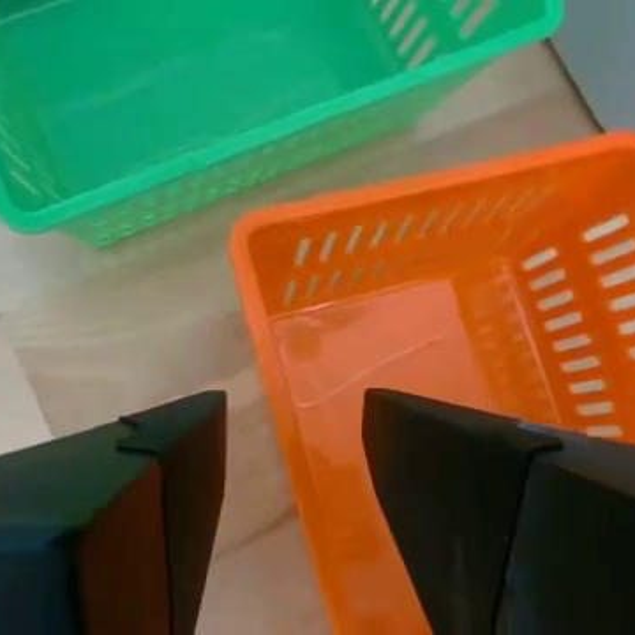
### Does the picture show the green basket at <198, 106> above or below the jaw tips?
Above

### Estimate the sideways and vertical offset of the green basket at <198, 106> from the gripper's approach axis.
1.0 inches left / 2.3 inches up

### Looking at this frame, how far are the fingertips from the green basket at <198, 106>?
5.0 inches

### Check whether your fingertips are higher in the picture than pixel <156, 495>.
Yes

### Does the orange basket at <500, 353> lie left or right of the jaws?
Right

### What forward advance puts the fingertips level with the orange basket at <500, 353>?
3.0 inches

